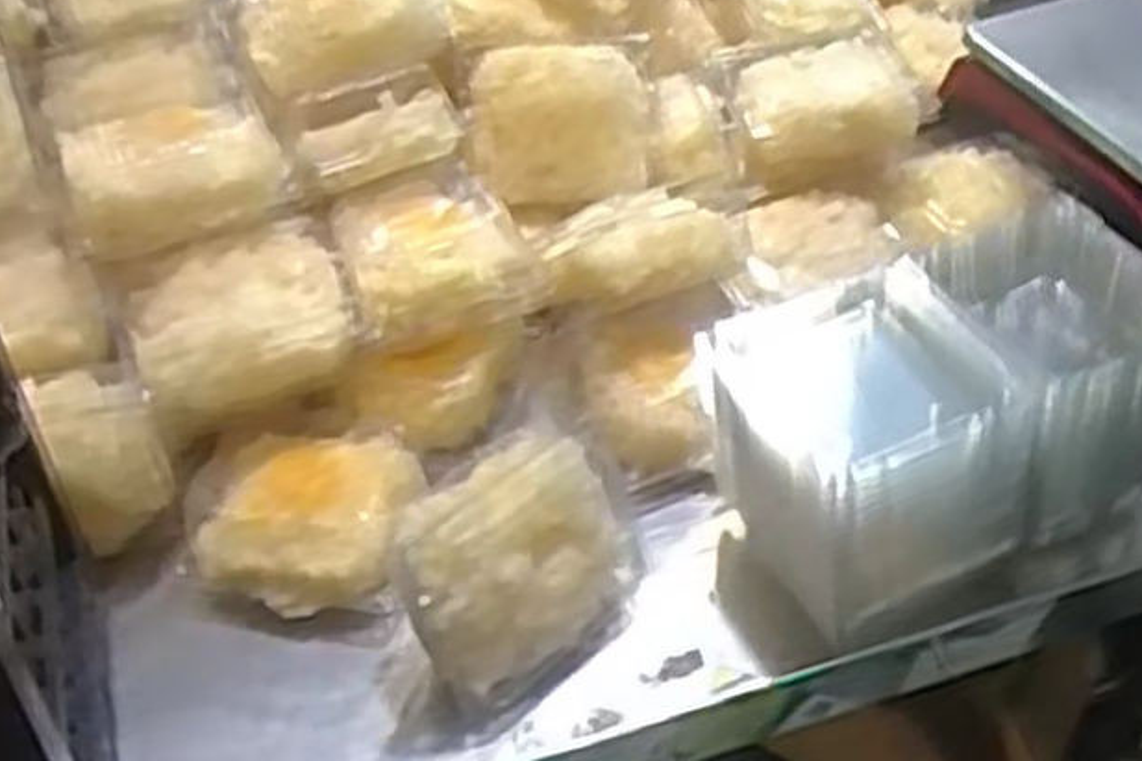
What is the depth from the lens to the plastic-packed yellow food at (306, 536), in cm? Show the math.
Edge pixels: (191, 488), (427, 488)
True size across the view ~ 12.5 cm
Apparent size = 427 - 191 = 236 px
Focal length ~ 1420 px
Depth = focal length * true size / apparent size = 1420 * 12.5 / 236 = 75.2 cm
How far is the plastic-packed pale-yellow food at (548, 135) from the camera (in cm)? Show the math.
Edge pixels: (468, 125), (651, 125)
True size across the view ~ 11.6 cm
Apparent size = 651 - 468 = 183 px
Depth = focal length * true size / apparent size = 1420 * 11.6 / 183 = 90.0 cm
